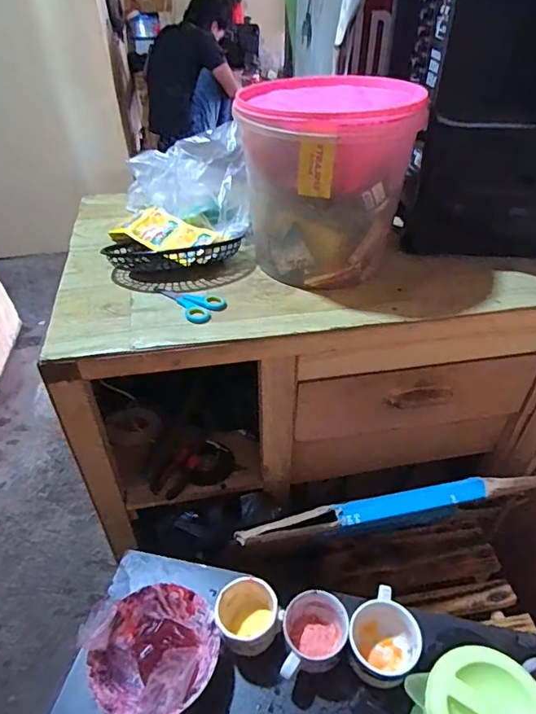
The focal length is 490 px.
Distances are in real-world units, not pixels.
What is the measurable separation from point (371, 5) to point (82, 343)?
991mm

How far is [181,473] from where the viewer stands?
878 mm

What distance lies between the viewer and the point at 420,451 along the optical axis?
98.2cm

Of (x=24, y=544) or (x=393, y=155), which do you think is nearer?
(x=393, y=155)

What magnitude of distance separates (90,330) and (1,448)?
1.530 meters

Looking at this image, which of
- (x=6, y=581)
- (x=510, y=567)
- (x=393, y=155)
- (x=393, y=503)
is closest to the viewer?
(x=393, y=155)

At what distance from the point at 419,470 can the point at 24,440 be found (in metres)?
1.577

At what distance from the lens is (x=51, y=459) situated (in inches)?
72.68

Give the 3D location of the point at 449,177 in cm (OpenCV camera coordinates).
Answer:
(27.1, -26.7, 73.6)

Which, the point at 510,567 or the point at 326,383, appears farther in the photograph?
the point at 510,567

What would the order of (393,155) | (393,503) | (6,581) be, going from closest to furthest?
(393,155) → (393,503) → (6,581)

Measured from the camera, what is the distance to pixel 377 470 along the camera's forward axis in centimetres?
101.1

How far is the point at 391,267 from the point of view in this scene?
31.63 inches

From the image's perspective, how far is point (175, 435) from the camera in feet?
2.913

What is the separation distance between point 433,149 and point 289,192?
0.757ft

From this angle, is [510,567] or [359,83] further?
[510,567]

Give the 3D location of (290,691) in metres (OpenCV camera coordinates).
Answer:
(0.028, 0.422, 0.606)

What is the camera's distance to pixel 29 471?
1842mm

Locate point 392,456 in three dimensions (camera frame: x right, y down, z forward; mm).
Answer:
(252, 201, 983)

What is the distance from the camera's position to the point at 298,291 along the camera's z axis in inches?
29.86

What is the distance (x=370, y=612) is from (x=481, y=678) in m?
0.228

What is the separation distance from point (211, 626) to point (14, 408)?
171.4 cm

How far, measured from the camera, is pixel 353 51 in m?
1.145
